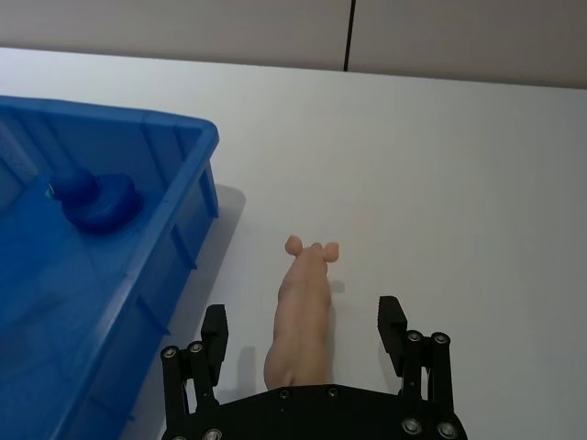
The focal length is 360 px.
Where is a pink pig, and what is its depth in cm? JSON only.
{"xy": [296, 361], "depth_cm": 16.3}
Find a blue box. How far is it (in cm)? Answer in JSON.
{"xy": [88, 300], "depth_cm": 23.2}
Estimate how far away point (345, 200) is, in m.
0.29
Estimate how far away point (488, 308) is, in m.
0.23
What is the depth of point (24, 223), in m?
0.27
